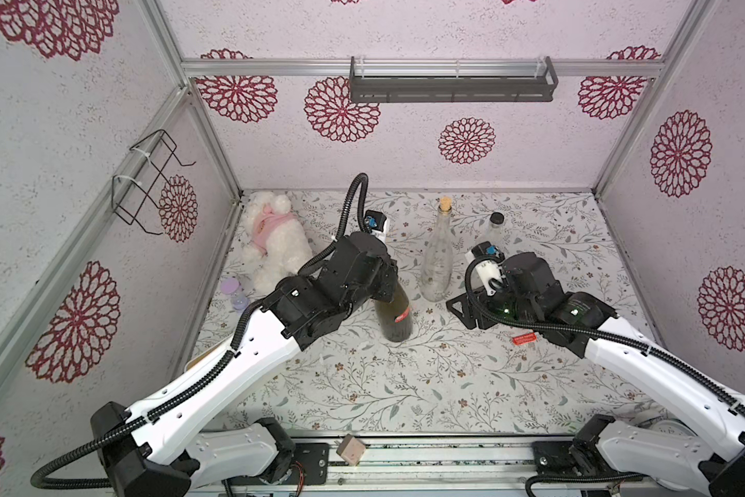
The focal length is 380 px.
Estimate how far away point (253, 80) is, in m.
0.99
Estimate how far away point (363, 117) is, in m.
1.08
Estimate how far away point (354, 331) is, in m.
0.94
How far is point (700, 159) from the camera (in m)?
0.87
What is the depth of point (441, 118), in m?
1.09
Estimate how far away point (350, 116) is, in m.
1.07
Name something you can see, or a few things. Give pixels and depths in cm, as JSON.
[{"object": "tall clear corked bottle", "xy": [433, 286], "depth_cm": 102.2}, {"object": "dark green wine bottle", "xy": [394, 318], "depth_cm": 80.8}, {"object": "small wooden block", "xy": [352, 450], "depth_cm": 75.4}]
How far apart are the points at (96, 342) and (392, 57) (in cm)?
86.4
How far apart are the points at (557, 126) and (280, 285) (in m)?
0.94
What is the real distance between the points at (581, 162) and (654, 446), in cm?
85.4
